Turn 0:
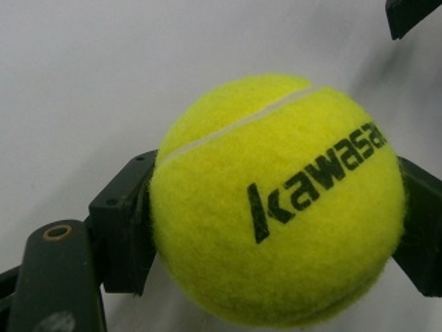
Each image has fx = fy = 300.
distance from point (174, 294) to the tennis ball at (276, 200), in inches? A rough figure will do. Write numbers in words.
Three inches.

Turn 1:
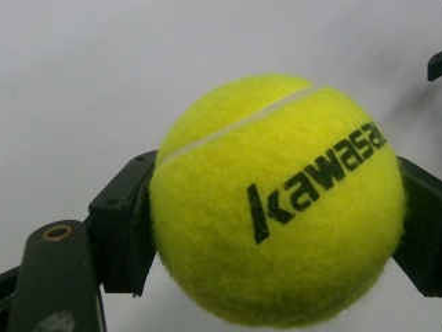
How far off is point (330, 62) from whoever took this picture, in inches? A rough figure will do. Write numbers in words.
Twelve inches.

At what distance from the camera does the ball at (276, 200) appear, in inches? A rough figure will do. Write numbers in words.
Two inches.

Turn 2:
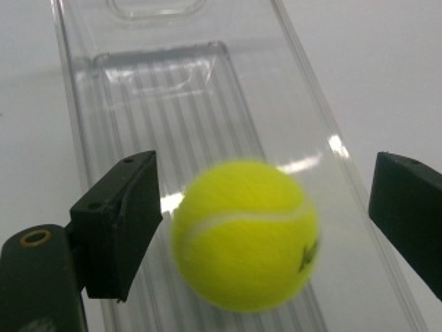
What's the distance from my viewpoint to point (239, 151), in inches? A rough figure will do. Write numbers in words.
Eight inches.

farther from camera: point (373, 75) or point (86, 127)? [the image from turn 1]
Point (373, 75).

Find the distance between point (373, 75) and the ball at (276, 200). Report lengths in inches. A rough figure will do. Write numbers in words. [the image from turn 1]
Thirteen inches.

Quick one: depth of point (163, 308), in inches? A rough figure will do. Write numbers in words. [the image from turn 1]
Eight inches.

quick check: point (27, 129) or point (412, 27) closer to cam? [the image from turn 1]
Point (27, 129).

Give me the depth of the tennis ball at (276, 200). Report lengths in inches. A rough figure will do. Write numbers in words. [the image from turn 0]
Two inches.

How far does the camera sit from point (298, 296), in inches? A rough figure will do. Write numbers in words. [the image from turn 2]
Seven inches.

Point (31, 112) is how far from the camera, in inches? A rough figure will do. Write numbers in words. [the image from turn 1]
Nine inches.

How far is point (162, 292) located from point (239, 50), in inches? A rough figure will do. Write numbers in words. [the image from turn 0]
Five inches.

